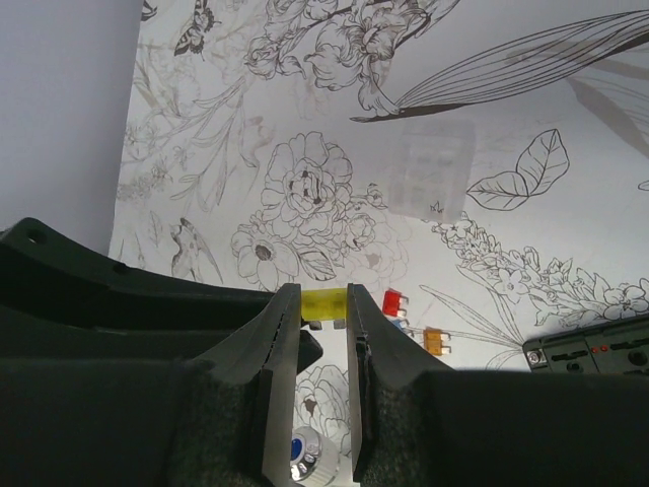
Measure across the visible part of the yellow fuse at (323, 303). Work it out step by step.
Real size ≈ 1.1 cm
Edges: (323, 289), (324, 321)
Apparent size = √((324 - 323)² + (321 - 289)²) = 32 px
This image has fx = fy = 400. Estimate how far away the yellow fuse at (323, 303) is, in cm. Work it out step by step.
Distance from the camera = focal length × real size / apparent size = 400 × 1.1 / 32 = 13.8 cm
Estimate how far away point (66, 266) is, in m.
0.151
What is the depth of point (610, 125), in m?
0.227
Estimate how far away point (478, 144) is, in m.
0.274
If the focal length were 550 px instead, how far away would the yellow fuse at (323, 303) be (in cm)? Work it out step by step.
Distance from the camera = focal length × real size / apparent size = 550 × 1.1 / 32 = 18.9 cm
